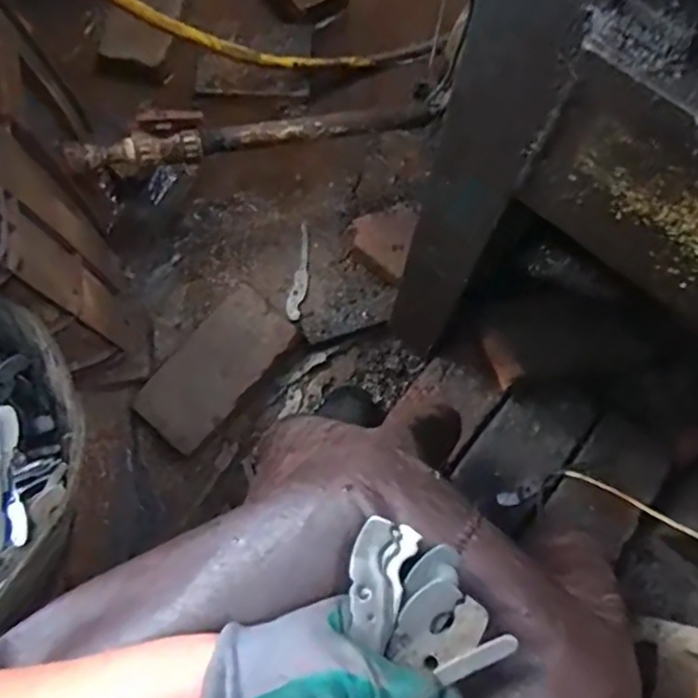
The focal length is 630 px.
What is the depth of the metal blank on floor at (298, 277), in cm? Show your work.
Opposite edges: (307, 225), (289, 320)
Real size ≈ 15.1 cm
Apparent size = √((307 - 289)² + (320 - 225)²) = 97 px
Distance = focal length × real size / apparent size = 630 × 15.1 / 97 = 98.1 cm
